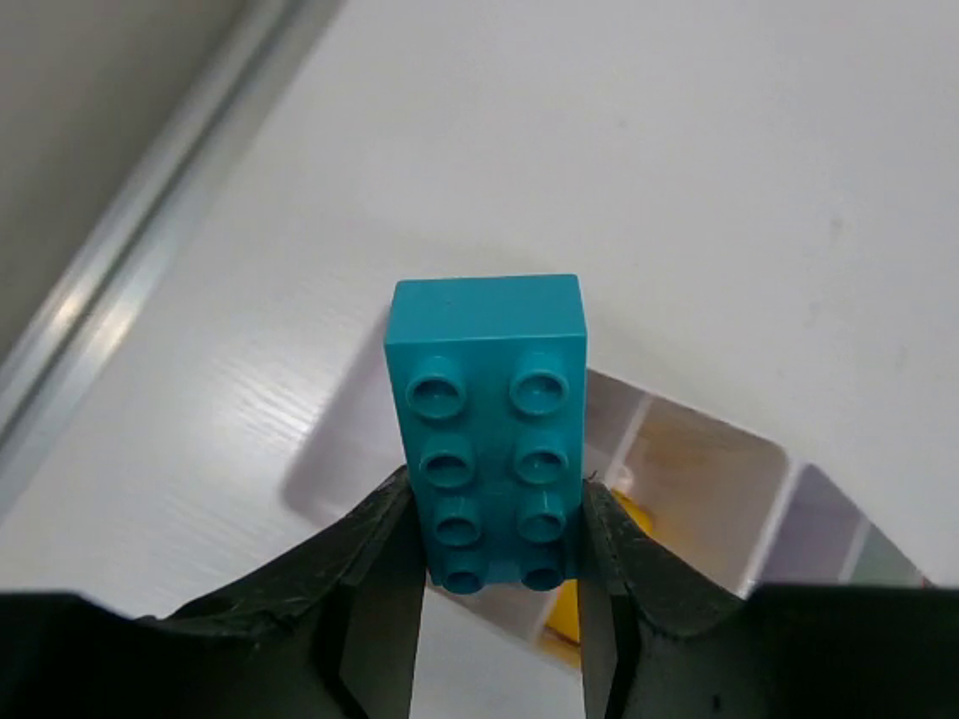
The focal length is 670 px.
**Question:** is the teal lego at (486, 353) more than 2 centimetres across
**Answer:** yes

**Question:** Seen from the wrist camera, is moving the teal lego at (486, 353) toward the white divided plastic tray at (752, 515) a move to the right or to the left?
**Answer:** right

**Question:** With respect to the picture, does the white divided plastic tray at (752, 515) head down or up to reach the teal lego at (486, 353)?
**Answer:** up

